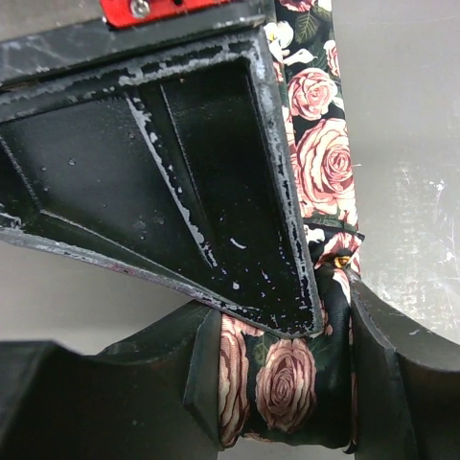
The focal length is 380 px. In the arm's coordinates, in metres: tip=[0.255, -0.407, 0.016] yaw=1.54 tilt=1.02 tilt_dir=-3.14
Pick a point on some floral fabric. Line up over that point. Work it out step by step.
Floral fabric: pixel (287, 392)
Spot straight below the gripper: (289, 278)
Error right in the picture ≈ 0.002 m
Error up in the picture ≈ -0.032 m
Picture right, in the arm's axes = (cos(yaw), sin(yaw)) = (cos(1.54), sin(1.54)) = (0.031, 1.000)
Picture up, in the arm's axes = (-sin(yaw), cos(yaw)) = (-1.000, 0.031)
Move = error right × picture right + error up × picture up = 0.002 × (0.031, 1.000) + (-0.032) × (-1.000, 0.031) = (0.032, 0.001) m
Goal = tip + move = (0.255, -0.407) + (0.032, 0.001) = (0.287, -0.406) m
Length of the move = √(0.032² + 0.001²) = 0.032 m
Lined up before moving (within 0.02 m)? 0.032 ≥ 0.02, so no
